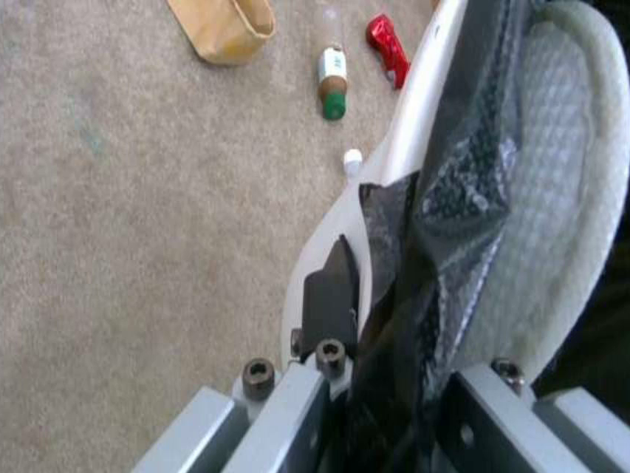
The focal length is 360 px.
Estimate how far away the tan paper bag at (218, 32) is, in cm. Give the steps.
Real size ≈ 12.5 cm
Edge pixels: (185, 32), (274, 32)
Apparent size = 274 − 185 = 89 px
Depth = focal length × real size / apparent size = 360 × 12.5 / 89 = 50.6 cm
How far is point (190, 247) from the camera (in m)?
0.44
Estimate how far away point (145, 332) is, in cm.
38.3
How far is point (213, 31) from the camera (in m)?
0.50
